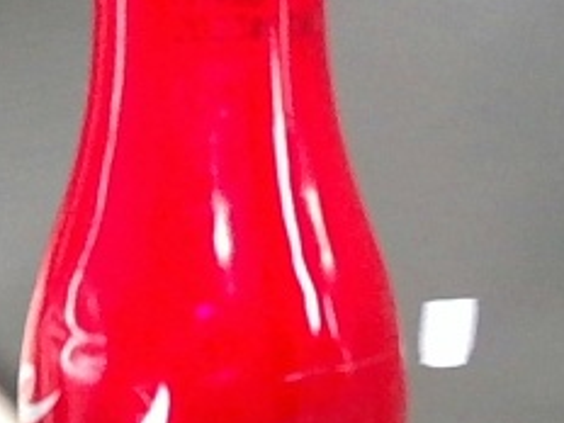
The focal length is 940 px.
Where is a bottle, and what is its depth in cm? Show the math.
Position in the image: (210, 361)
Endpoints: (42, 264), (382, 264)
Span in the image = 382 - 42 = 340 px
Actual span ≈ 3.7 cm
Distance from the camera = focal length · actual span / span in the image = 940 · 3.7 / 340 = 10.2 cm
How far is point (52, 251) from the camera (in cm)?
10.1
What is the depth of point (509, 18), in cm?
37.1
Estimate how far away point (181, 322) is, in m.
0.093
